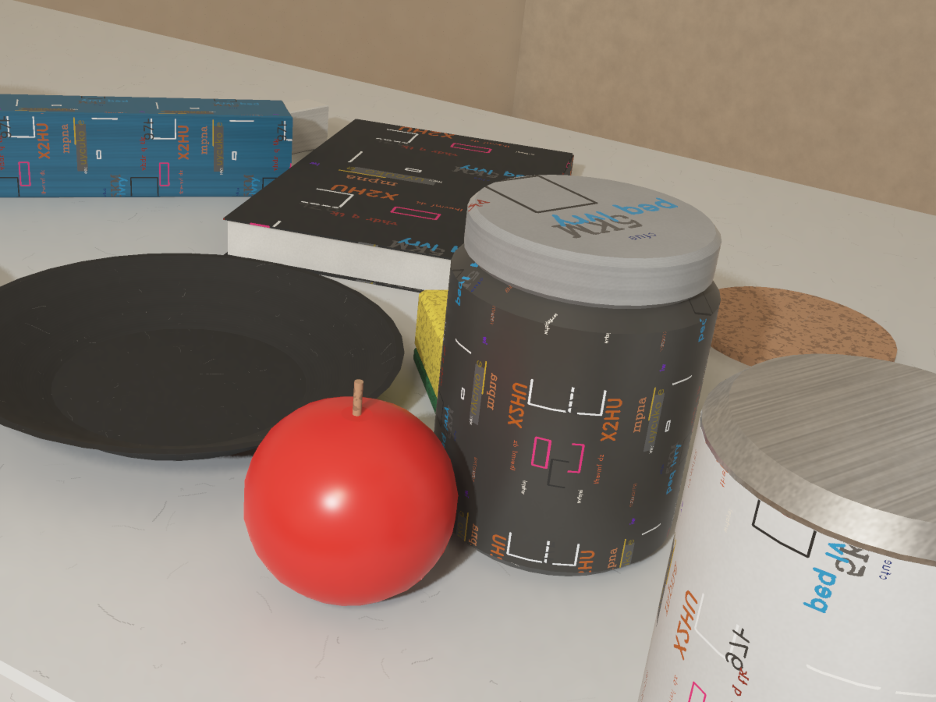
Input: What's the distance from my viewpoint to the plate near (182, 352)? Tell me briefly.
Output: 44.8 cm from the camera.
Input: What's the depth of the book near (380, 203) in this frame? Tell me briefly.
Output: Roughly 58.2 cm from the viewpoint.
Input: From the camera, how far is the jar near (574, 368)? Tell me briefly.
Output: It's about 31.1 cm away.
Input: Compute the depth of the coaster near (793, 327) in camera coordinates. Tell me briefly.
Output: Roughly 53.3 cm.
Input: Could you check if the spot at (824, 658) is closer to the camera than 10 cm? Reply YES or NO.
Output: NO.
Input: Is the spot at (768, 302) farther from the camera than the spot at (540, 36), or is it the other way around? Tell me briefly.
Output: My answer is the spot at (540, 36).
